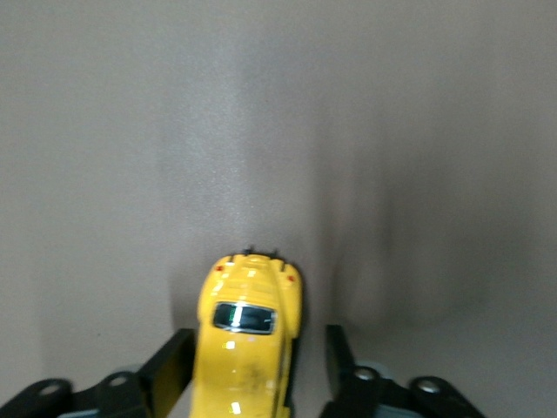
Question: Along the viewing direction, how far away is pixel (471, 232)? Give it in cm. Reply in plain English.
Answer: Somewhere near 15.7 cm.

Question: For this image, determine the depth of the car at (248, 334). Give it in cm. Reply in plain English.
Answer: Close to 13.1 cm.

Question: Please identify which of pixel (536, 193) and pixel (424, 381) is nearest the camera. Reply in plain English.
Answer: The closer one is pixel (424, 381).

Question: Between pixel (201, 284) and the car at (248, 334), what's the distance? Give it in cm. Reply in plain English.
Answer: Around 4.6 cm.

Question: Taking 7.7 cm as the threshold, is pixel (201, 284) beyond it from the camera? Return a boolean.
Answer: True

